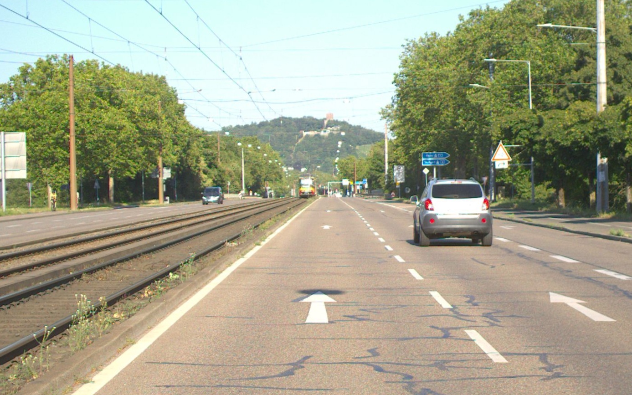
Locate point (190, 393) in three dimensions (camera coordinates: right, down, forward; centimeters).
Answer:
(-92, 143, 1145)

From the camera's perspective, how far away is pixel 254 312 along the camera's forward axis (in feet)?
60.1

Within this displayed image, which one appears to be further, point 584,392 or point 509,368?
point 509,368

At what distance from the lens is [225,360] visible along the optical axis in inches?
529

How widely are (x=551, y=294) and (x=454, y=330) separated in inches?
208

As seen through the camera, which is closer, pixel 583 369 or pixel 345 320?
pixel 583 369

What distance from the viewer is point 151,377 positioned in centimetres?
1225

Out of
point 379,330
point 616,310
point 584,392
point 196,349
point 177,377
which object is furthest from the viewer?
point 616,310

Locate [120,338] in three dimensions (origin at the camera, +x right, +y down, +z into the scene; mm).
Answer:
(-1739, 1253, 13953)

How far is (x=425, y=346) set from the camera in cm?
1451

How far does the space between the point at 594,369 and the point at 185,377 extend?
336 cm

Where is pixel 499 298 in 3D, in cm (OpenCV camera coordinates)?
(239, 130, 2028)

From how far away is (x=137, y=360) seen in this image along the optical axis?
43.9 feet

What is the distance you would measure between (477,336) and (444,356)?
1.88m

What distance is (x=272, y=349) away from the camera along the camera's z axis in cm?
1430

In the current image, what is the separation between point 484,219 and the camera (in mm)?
37978

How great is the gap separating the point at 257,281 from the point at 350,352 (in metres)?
9.70

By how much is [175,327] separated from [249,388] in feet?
15.8

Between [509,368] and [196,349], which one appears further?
[196,349]

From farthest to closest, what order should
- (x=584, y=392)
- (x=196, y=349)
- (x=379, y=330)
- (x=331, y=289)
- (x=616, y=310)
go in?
(x=331, y=289)
(x=616, y=310)
(x=379, y=330)
(x=196, y=349)
(x=584, y=392)

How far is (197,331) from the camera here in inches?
623

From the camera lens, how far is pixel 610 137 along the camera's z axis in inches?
2403

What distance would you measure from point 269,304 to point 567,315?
3.72 m
